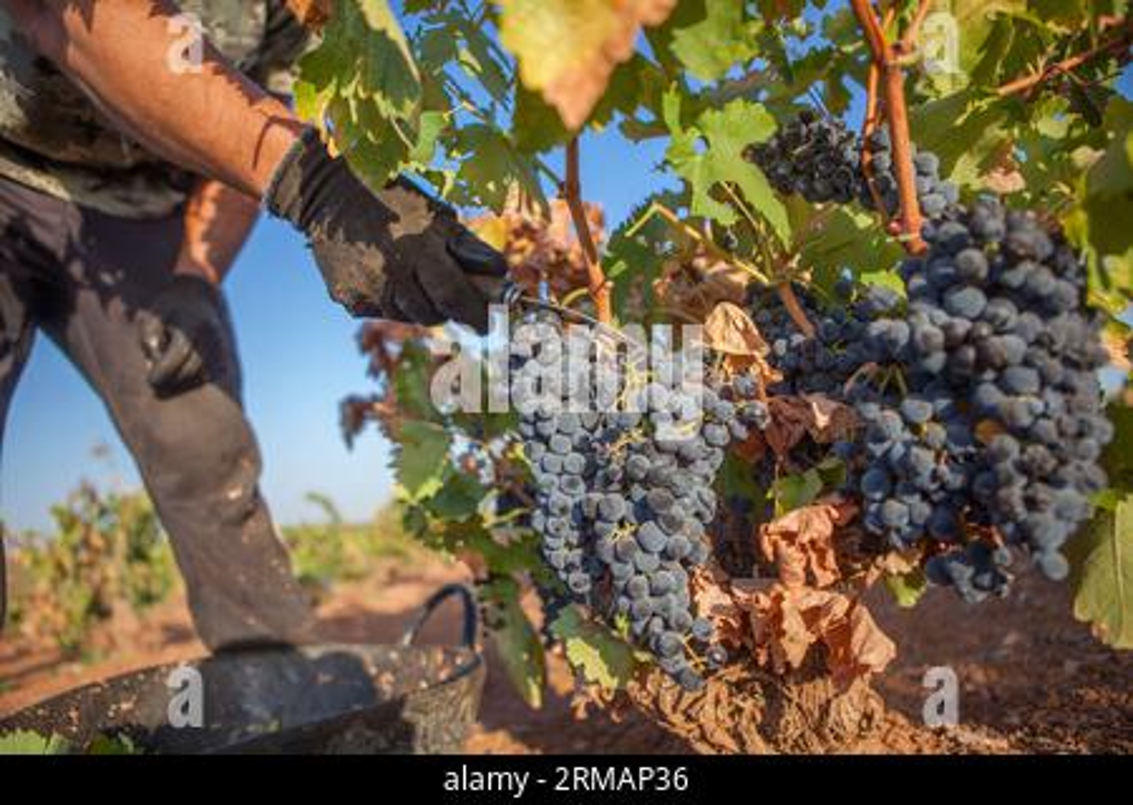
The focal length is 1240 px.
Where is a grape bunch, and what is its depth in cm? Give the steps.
Location: (985, 401)
Edges: (965, 597), (1000, 205)
Apparent span = √((1000 − 965)² + (597 − 205)²) = 394 px
Physical span ≈ 17.7 cm
Depth = focal length × physical span / apparent span = 1240 × 17.7 / 394 = 55.7 cm
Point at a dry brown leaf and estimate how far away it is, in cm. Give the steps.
Location: (819, 627)
Edges: (754, 615), (895, 652)
Apparent span = √((895 − 754)² + (652 − 615)²) = 146 px
Physical span ≈ 7.8 cm
Depth = focal length × physical span / apparent span = 1240 × 7.8 / 146 = 66.2 cm
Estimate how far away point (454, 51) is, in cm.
68.3
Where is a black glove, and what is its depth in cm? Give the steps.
Location: (386, 242)
Edges: (275, 172), (487, 308)
Apparent span = √((487 − 275)² + (308 − 172)²) = 252 px
Physical span ≈ 15.4 cm
Depth = focal length × physical span / apparent span = 1240 × 15.4 / 252 = 75.8 cm
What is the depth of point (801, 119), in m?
0.720
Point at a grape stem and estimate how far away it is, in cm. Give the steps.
Location: (585, 235)
Edges: (567, 144), (605, 323)
Apparent span = √((605 − 567)² + (323 − 144)²) = 183 px
Physical span ≈ 10.5 cm
Depth = focal length × physical span / apparent span = 1240 × 10.5 / 183 = 71.1 cm
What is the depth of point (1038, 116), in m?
0.706
